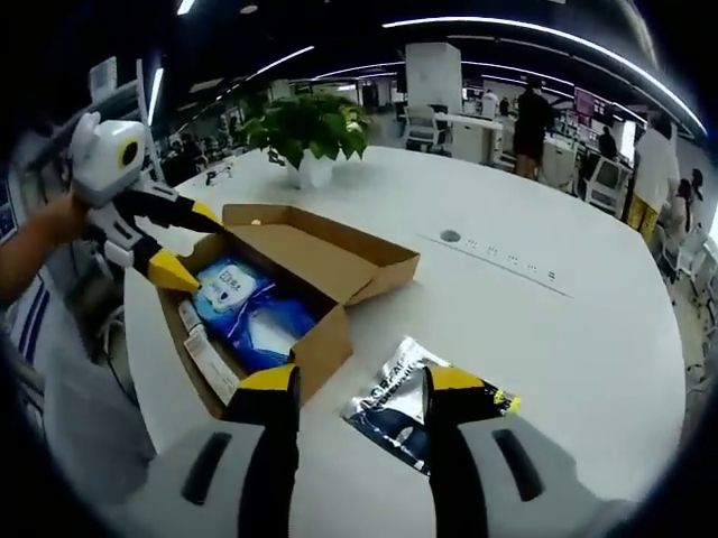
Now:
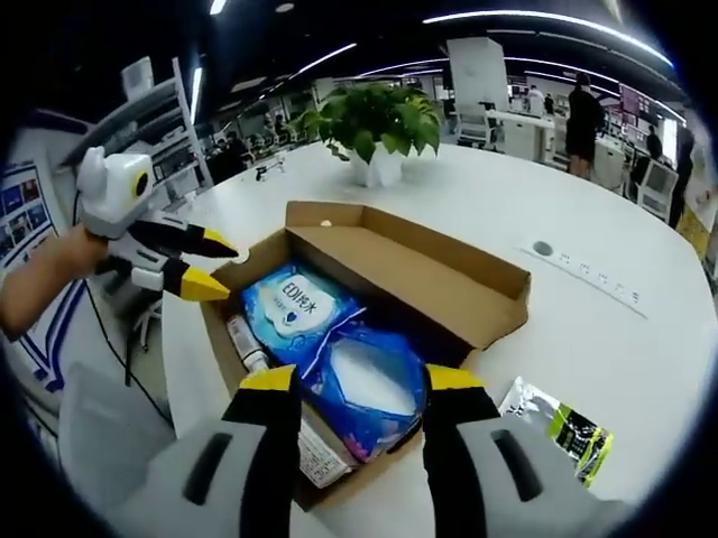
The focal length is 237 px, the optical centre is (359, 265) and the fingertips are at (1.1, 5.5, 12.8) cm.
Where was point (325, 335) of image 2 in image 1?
[244, 305]
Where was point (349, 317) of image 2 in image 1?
[261, 291]
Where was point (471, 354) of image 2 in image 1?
[336, 309]
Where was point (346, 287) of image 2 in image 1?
[263, 270]
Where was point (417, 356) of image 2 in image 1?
[305, 315]
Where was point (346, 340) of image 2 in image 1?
[259, 308]
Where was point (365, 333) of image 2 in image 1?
[272, 302]
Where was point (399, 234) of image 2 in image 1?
[311, 227]
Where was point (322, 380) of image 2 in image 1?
[240, 337]
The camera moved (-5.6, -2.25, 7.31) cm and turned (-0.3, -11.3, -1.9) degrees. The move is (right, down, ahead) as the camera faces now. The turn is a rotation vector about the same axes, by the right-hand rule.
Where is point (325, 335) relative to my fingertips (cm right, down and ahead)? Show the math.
Same point in image 1: (244, 305)
Lens distortion: small
Corrected for the turn = (244, 305) rotated by (0.3, 11.3, 1.9) degrees = (296, 298)
Parallax in y = 298 - 335 = -37 px
Pixels from centre = 298 - 265 = 33 px
Depth = (focal length · move down - pixels from centre · move ahead) / parallax = (237 · (-2.25) - 33 · 7.31) / (-37) = (-533.25 - 241.23) / (-37) = -774.48 / (-37) = 20.9 cm
Right of the camera ≈ -3.1 cm
Down from the camera ≈ 6.5 cm
Offset = (right, down, depth) - fingertips = (-3.1, 6.5, 20.9) - (1.1, 5.5, 12.8) = (-4.2, 1.0, 8.1) cm
Would the fingertips close on that exact spot? no
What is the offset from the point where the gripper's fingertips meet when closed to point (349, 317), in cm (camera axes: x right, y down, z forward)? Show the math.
Same point in image 1: (261, 291)
Lens distortion: too large to triangulate
Estimated depth ≈ 22.3 cm
Right of the camera = (x - centre x) · depth / focal length = (349 - 359) · 22.3 / 237 = -0.9 cm
Down from the camera = (y - centre y) · depth / focal length = (317 - 265) · 22.3 / 237 = 4.9 cm
Offset = (right, down, depth) - fingertips = (-0.9, 4.9, 22.3) - (1.1, 5.5, 12.8) = (-2.0, -0.6, 9.5) cm
Would the fingertips close on that exact spot? no
